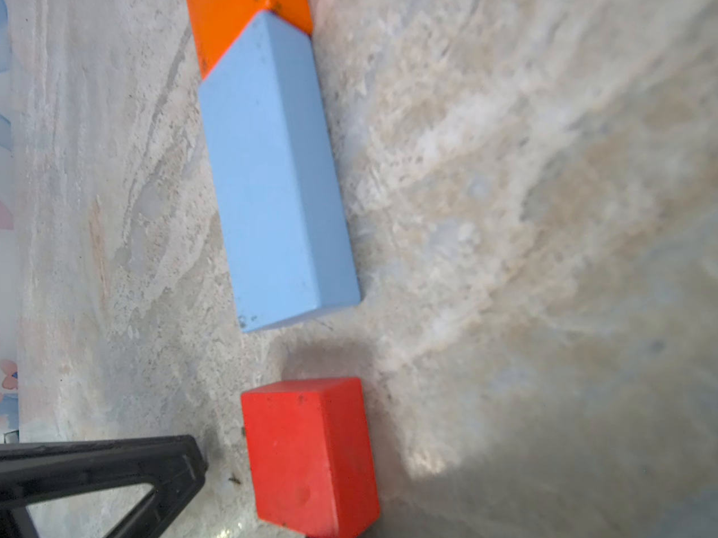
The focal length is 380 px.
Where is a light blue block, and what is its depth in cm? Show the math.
Pixel: (262, 108)
Edges: (244, 29), (301, 320)
Apparent span = √((301 − 244)² + (320 − 29)²) = 297 px
Physical span ≈ 6.1 cm
Distance from the camera = focal length × physical span ÷ apparent span = 380 × 6.1 ÷ 297 = 7.8 cm
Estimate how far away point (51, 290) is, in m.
0.259
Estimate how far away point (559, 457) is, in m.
0.063
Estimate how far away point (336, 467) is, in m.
0.078
